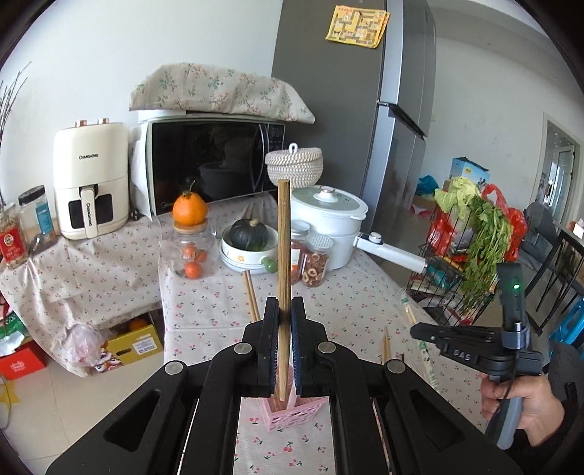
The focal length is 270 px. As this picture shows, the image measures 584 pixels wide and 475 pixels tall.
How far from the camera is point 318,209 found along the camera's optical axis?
515mm

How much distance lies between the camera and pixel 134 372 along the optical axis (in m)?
0.520

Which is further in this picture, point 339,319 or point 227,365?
point 339,319

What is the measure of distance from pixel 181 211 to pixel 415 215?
8.906 feet

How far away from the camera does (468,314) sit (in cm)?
48.7

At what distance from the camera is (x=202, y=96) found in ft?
1.402

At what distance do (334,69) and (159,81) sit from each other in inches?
25.85

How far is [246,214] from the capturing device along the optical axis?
786 millimetres

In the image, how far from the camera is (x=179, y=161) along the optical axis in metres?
0.494

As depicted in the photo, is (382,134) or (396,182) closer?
(382,134)

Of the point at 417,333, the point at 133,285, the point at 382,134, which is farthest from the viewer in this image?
the point at 382,134

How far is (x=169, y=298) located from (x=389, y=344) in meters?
0.493

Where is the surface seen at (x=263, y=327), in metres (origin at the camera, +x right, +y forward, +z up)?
(-0.009, 0.084, -0.032)

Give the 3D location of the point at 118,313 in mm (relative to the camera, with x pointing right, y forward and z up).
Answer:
(-471, 485, -188)

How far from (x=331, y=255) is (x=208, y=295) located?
318mm

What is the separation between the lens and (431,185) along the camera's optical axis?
2260 mm

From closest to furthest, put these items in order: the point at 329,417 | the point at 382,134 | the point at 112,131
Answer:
the point at 329,417, the point at 112,131, the point at 382,134

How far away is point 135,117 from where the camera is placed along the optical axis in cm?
54.9

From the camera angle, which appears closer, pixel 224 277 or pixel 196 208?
pixel 196 208

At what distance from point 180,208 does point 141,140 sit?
22.8 cm

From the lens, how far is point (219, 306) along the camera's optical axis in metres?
0.452

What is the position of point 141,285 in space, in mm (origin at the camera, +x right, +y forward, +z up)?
(-430, 566, -114)

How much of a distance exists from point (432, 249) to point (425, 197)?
2257 millimetres
